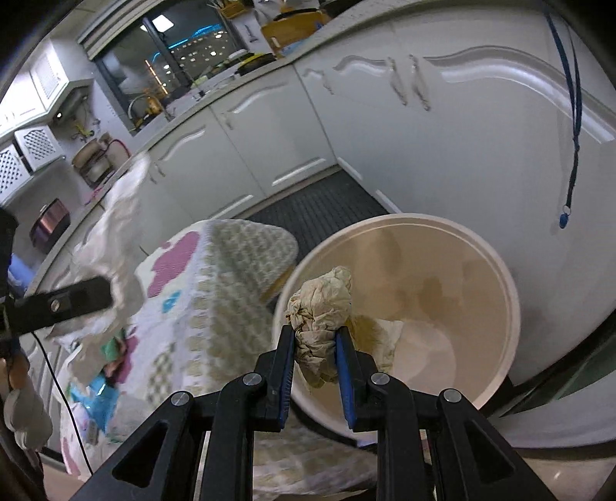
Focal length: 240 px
Do you think point (496, 374) or point (347, 113) is closer to the camera? point (496, 374)
Do you think point (302, 461) or point (273, 197) is closer to the camera? point (302, 461)
Do you think point (237, 368) or point (453, 189) is closer to the camera? point (237, 368)
Point (397, 221): more than 72 centimeters from the lens or not? Yes or no? no
what is distance between point (302, 461) and point (347, 113) 89.4 centimeters
I need the actual distance from point (237, 368) to point (453, 189), not the on-screen one. 46.6 centimeters
